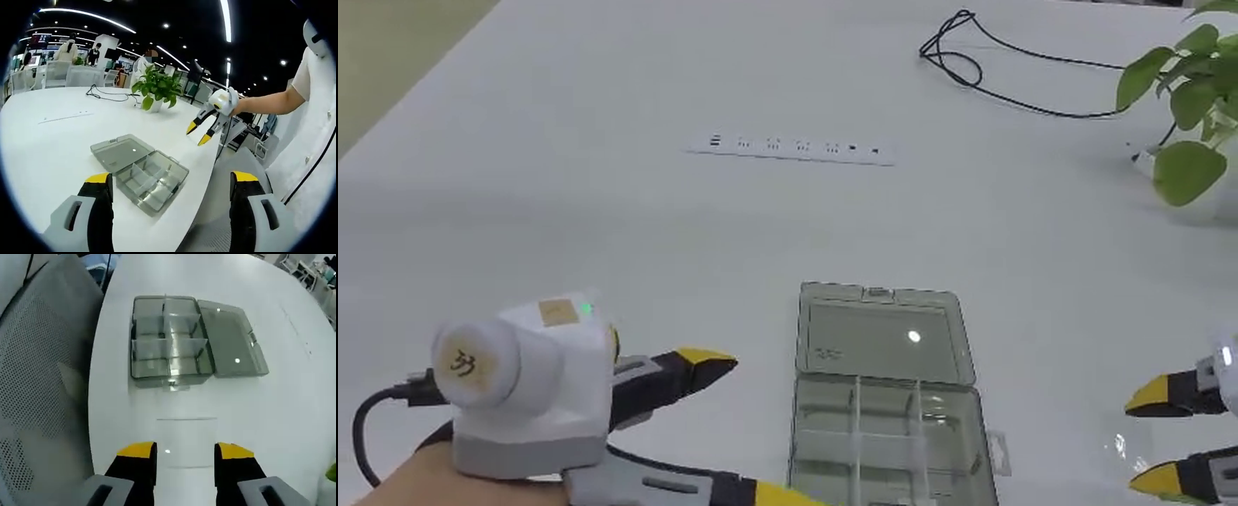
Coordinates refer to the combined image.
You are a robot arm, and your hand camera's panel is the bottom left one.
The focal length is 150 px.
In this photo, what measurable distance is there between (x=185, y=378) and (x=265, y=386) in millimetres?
180

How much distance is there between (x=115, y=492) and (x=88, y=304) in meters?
0.34

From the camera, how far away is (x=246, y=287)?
1.284 ft

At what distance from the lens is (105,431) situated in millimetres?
205

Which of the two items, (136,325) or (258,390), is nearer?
(136,325)

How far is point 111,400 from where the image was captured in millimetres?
223

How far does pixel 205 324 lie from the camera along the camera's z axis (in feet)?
0.86

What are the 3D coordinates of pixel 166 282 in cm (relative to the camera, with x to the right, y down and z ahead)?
(-1.1, -25.5, 34.1)

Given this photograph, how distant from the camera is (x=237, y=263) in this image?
47.7cm

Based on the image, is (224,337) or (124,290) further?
(124,290)

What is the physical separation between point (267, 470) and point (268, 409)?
121 millimetres

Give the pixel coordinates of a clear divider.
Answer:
[187,430]

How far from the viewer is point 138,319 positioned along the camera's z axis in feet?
0.74

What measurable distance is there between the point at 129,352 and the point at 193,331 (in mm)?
125

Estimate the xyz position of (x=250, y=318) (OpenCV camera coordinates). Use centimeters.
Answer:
(20.9, -16.0, 32.7)

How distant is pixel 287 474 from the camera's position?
0.626 ft

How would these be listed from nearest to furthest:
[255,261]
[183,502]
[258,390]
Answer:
[183,502], [258,390], [255,261]

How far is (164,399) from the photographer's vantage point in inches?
9.16
